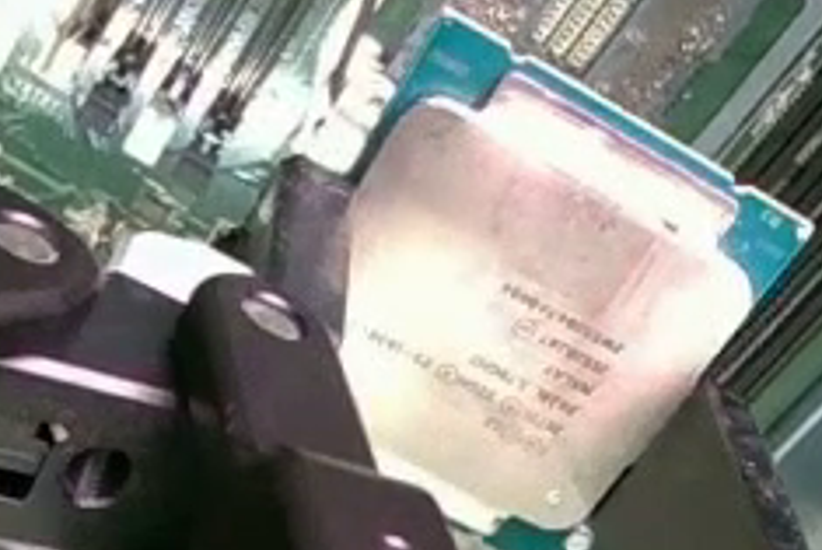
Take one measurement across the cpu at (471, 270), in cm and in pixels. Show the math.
Physical size ≈ 4.3 cm
Edges: (351, 197), (679, 398)
Size in pixels = √((679 - 351)² + (398 - 197)²) = 385 px
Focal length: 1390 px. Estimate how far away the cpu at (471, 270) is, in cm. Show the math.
Depth = focal length × physical size / size in pixels = 1390 × 4.3 / 385 = 15.5 cm
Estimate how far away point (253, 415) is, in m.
0.101
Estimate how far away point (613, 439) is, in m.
0.159
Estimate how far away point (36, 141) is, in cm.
28.3
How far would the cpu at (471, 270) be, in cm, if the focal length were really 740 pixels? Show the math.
Depth = focal length × physical size / size in pixels = 740 × 4.3 / 385 = 8.3 cm
